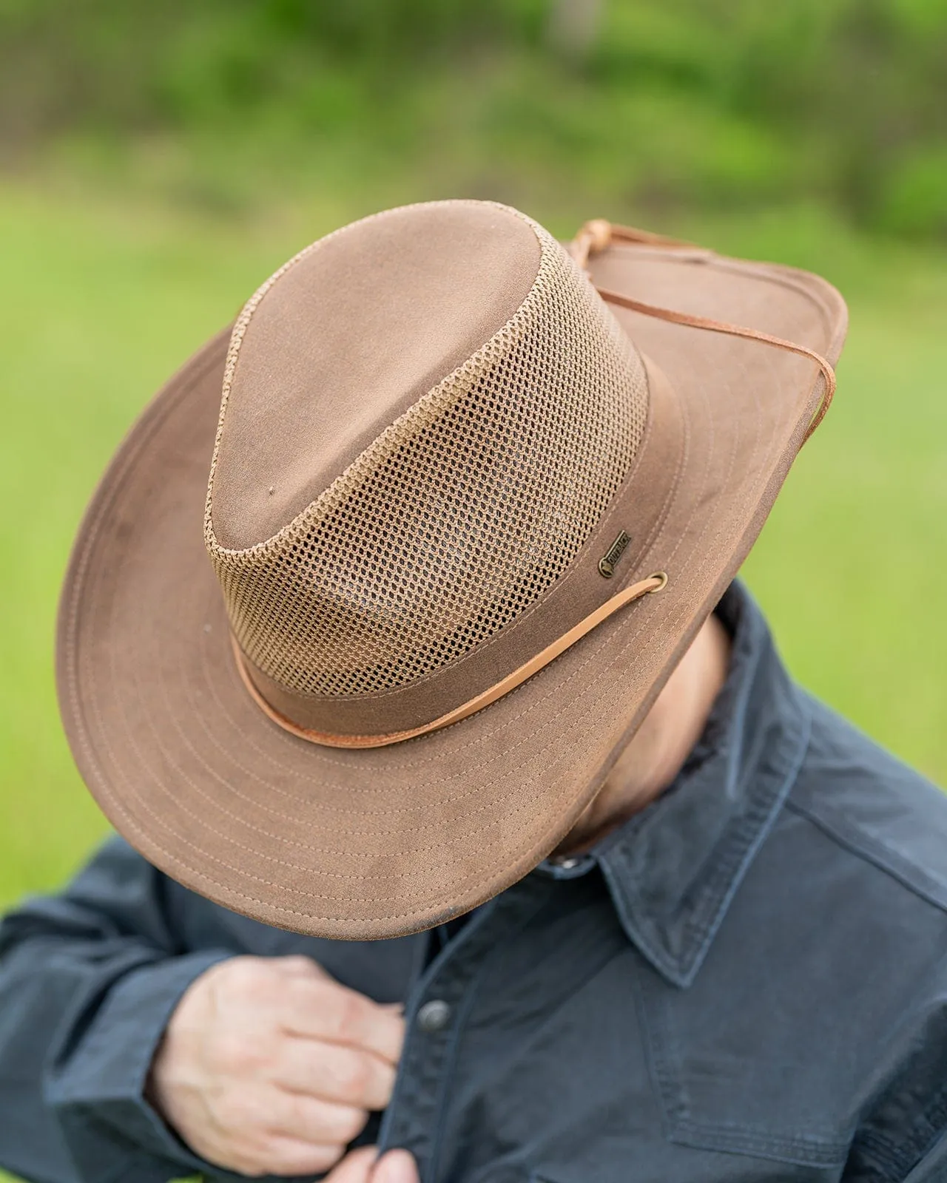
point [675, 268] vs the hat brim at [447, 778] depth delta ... 139 mm
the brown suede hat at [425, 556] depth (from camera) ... 654 mm
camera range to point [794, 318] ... 761 mm
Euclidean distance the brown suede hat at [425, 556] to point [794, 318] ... 213 mm
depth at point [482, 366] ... 646 mm
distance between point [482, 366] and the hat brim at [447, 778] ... 157 mm
